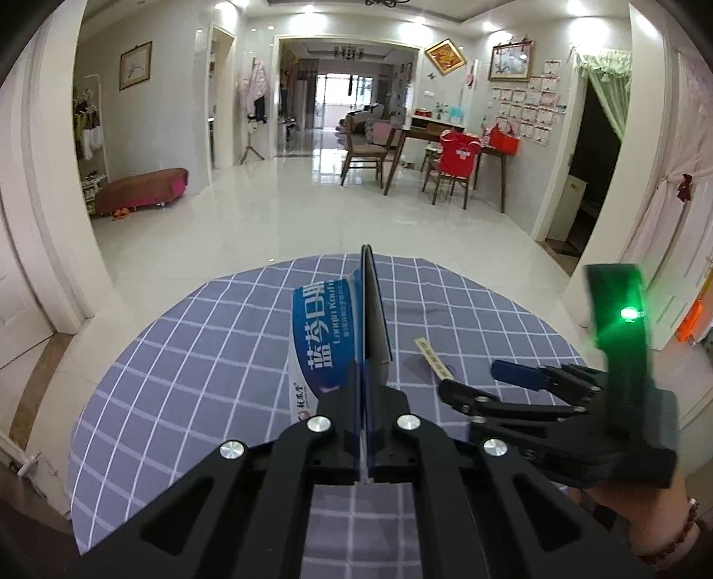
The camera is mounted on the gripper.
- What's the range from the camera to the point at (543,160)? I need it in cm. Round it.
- Approximately 220 centimeters
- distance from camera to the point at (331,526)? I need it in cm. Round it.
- Approximately 13 centimeters
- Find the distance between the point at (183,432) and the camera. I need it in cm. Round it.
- Approximately 17 centimeters
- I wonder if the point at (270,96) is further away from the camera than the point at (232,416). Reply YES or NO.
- YES
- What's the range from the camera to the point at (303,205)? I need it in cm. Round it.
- Approximately 255 centimeters
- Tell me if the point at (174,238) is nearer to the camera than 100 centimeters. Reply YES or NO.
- NO
